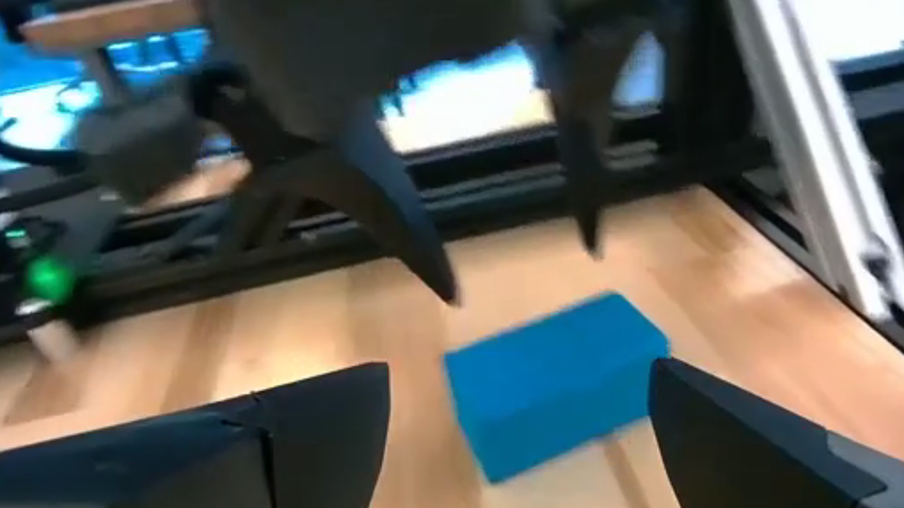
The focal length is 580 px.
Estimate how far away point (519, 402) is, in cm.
14.8
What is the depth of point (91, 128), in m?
0.14
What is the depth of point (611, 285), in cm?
22.0
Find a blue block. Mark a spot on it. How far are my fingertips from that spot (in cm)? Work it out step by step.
Where the fingertips would meet: at (517, 387), depth: about 11.0 cm
Blue block: at (551, 379), depth: about 15.2 cm
Forward = object depth - fingertip depth = 15.2 - 11.0 = 4.2 cm
Right of the fingertips: about 1.3 cm
Down from the fingertips: about 0.5 cm
Straight-line distance = sqrt(forward^2 + right^2 + down^2) = sqrt(4.2^2 + 1.3^2 + 0.5^2) = 4.4 cm
